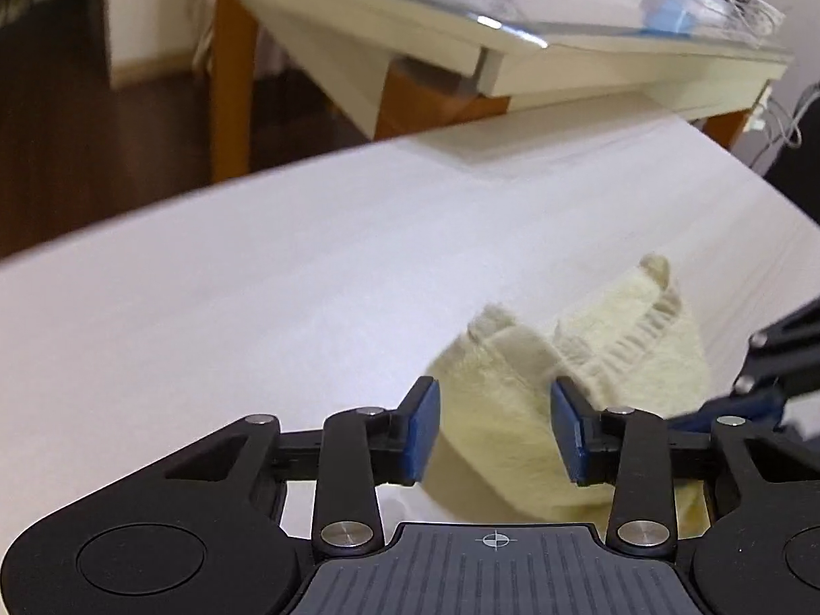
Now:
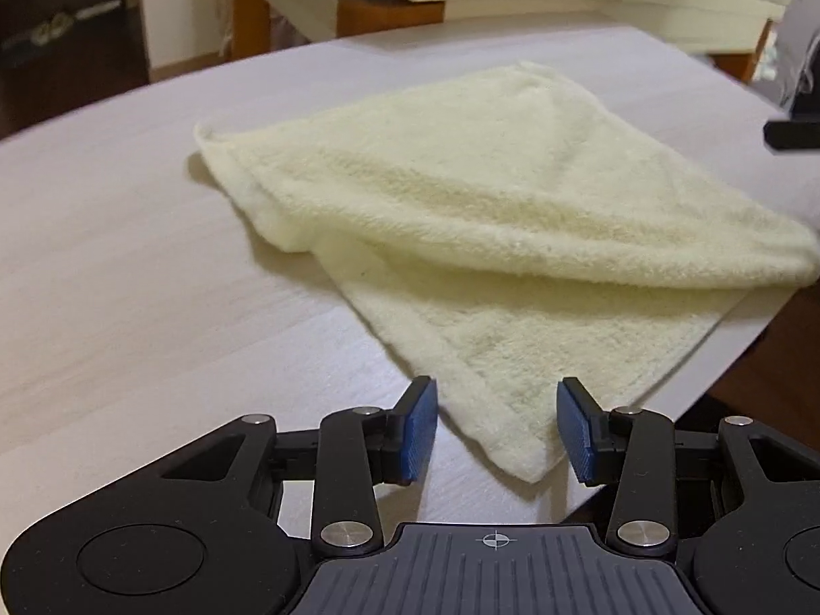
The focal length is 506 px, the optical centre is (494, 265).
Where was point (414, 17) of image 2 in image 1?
[481, 109]
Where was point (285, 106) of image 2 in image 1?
[383, 267]
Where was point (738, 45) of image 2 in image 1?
[737, 105]
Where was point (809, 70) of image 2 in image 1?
[799, 125]
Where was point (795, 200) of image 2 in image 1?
out of view
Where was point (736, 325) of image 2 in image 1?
hidden
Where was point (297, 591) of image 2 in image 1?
on the gripper
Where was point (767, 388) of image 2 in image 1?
hidden
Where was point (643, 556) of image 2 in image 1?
on the gripper
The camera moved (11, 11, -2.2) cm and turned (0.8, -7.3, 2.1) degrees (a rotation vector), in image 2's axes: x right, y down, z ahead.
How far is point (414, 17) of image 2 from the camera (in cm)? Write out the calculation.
Same point in image 1: (481, 109)
Lens distortion: too large to triangulate
Depth ≈ 43.6 cm
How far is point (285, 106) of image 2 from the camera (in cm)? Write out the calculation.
Same point in image 1: (383, 267)
Lens distortion: too large to triangulate
Depth ≈ 29.7 cm
